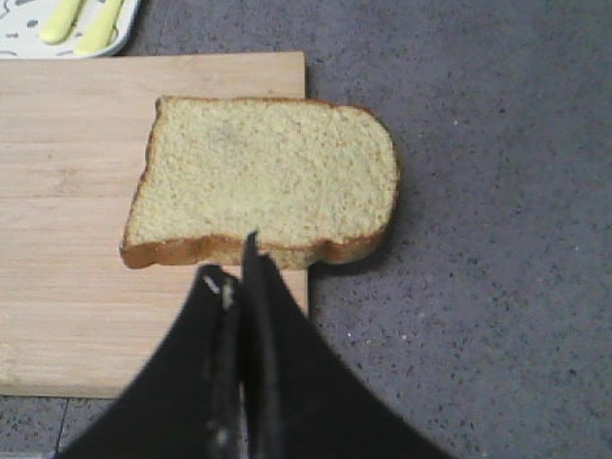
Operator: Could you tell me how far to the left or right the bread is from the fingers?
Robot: Right: 3.5 cm.
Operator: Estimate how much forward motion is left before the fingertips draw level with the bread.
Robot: 22.4 cm.
